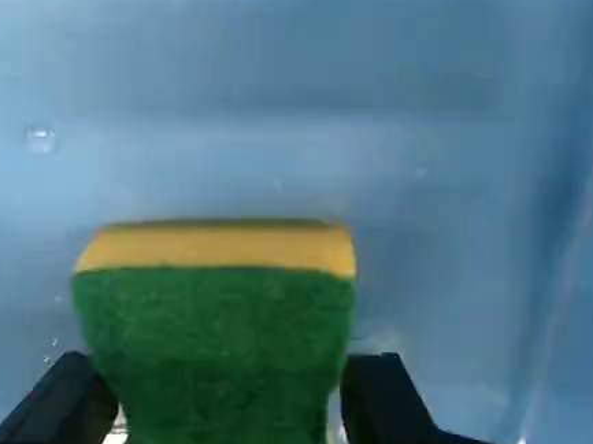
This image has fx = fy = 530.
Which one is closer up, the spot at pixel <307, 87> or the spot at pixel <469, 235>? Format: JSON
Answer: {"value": "spot at pixel <307, 87>"}
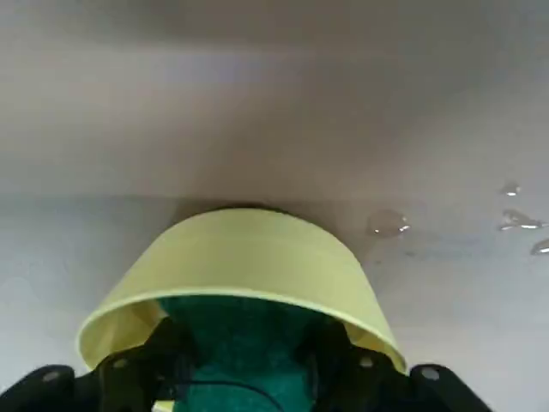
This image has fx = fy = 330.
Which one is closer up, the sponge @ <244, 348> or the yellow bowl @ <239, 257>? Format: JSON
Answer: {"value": "yellow bowl"}
